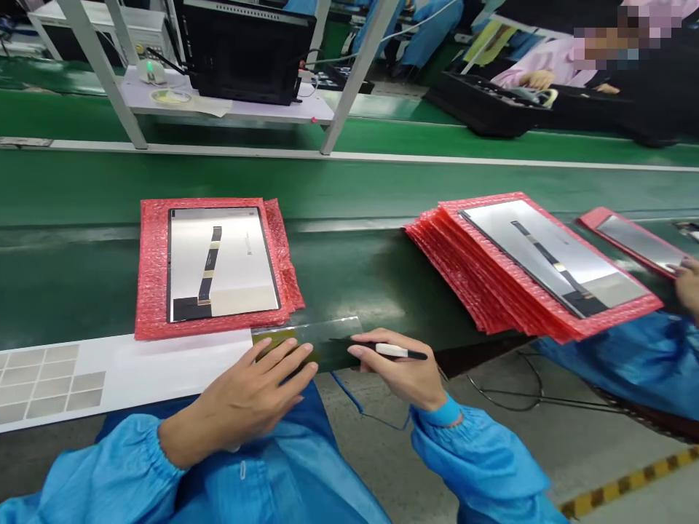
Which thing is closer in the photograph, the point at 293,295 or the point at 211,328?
the point at 211,328

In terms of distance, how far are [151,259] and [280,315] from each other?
0.217m

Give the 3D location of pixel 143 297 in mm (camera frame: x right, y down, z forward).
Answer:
(-267, 64, 243)

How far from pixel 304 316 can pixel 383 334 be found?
11.9 cm

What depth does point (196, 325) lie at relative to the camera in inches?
10.34

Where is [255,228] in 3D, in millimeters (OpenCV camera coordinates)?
(-158, -75, 361)

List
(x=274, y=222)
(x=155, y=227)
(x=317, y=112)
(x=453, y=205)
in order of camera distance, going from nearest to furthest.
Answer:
(x=155, y=227), (x=274, y=222), (x=453, y=205), (x=317, y=112)

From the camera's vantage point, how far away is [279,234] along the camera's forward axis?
1.317 ft

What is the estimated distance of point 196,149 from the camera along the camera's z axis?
1.558ft

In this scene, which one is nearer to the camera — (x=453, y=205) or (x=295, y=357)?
(x=295, y=357)

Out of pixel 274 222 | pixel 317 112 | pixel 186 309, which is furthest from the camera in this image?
pixel 317 112

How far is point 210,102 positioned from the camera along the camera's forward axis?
1.424ft

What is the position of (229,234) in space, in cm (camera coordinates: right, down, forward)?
(-19.2, -5.9, 33.5)

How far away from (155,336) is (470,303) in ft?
1.633

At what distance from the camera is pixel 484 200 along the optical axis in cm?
48.2

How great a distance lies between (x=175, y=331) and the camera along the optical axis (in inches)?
9.84

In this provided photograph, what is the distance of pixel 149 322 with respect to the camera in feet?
0.776

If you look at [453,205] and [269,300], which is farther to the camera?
[453,205]

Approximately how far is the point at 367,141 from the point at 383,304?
2.904 feet

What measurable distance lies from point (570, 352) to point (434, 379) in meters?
0.858

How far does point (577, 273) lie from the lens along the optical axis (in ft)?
1.413

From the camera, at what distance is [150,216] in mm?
291

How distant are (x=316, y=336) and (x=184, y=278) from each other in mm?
224
